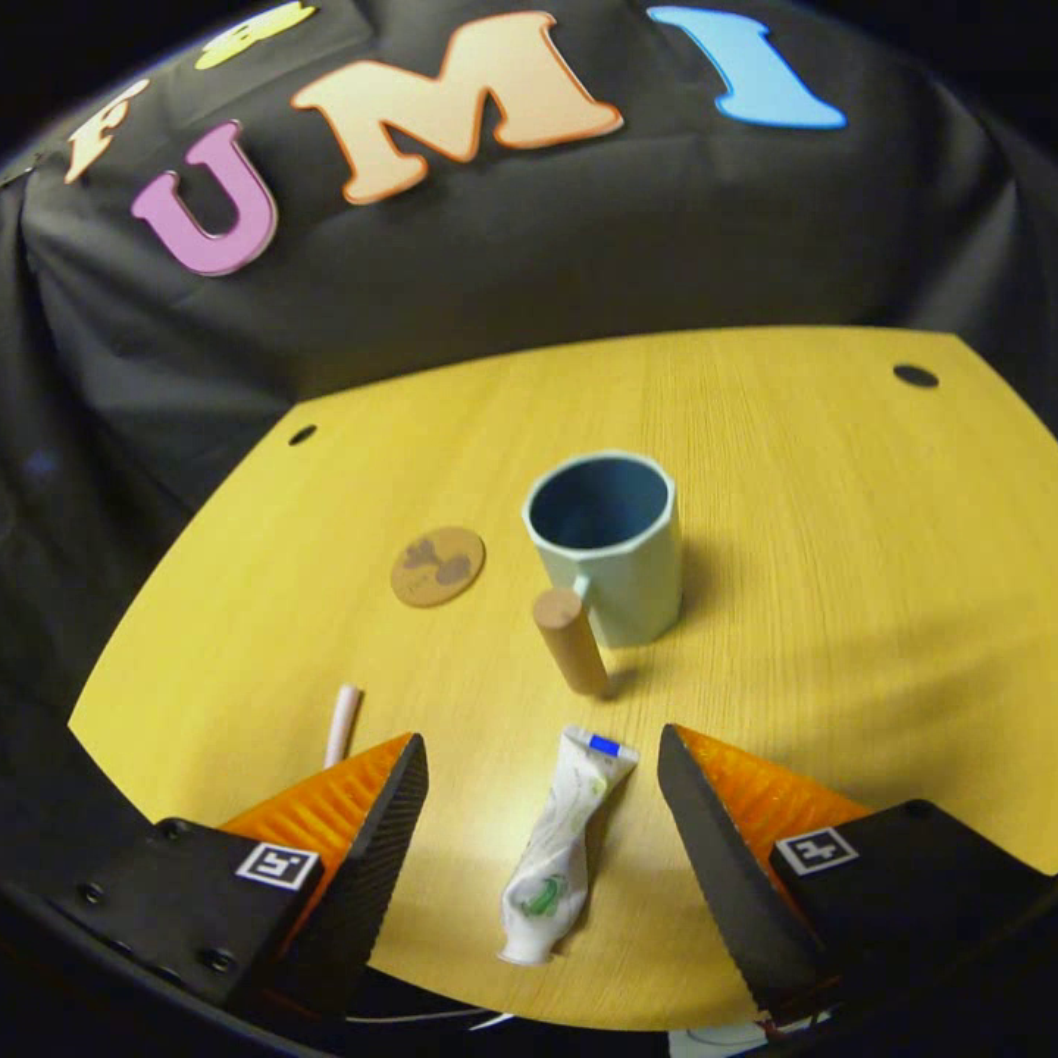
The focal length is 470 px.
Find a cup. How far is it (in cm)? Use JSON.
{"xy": [601, 501], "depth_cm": 26.9}
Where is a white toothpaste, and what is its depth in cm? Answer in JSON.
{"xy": [542, 898], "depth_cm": 16.0}
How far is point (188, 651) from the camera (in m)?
0.372
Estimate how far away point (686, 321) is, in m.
0.545
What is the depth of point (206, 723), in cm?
30.5
